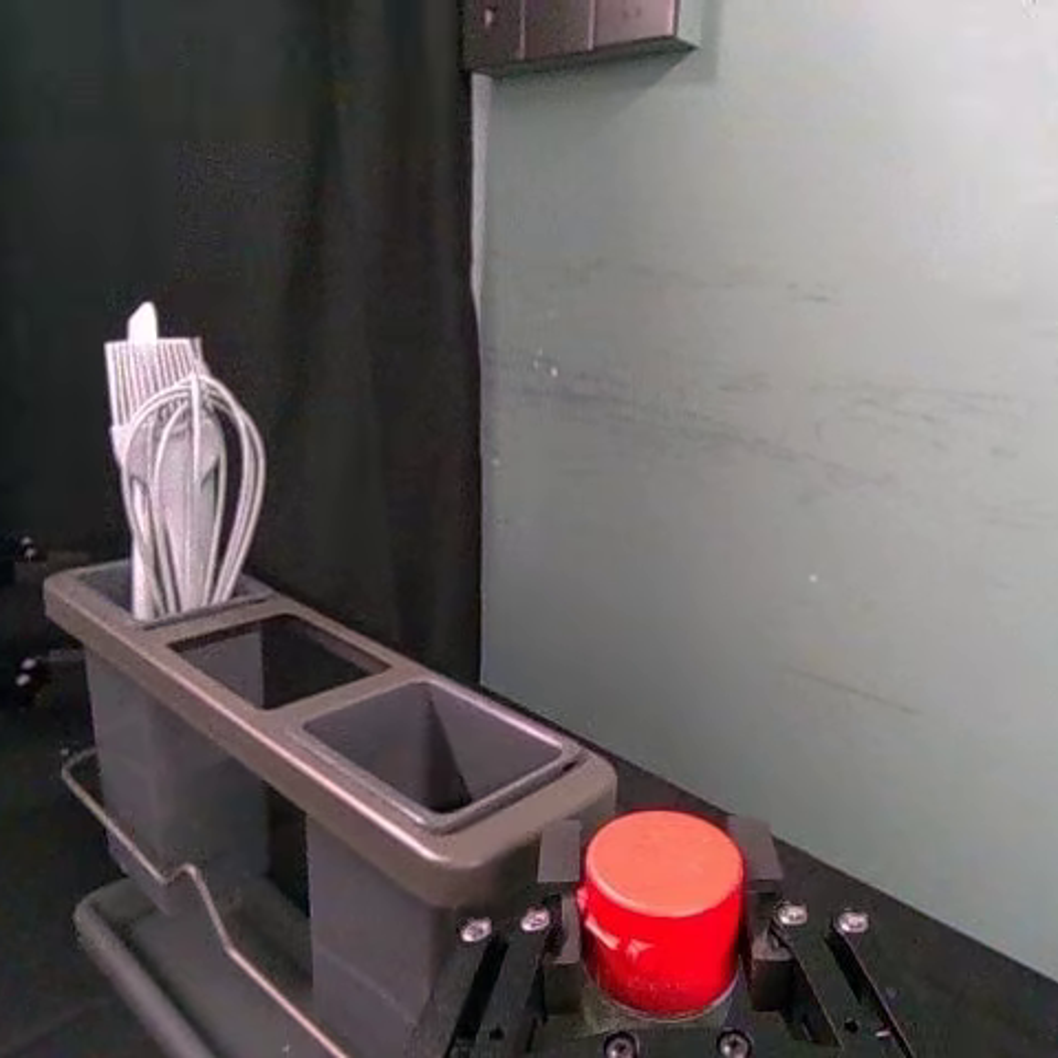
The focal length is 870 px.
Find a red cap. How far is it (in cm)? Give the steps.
Location: (664, 907)
Endpoints: (580, 913), (743, 913)
Apparent size = 743 - 580 = 163 px
True size ≈ 2.6 cm
Depth = focal length × true size / apparent size = 870 × 2.6 / 163 = 13.9 cm
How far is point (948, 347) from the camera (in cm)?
64.0
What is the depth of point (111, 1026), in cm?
32.4
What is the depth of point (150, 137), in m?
0.790
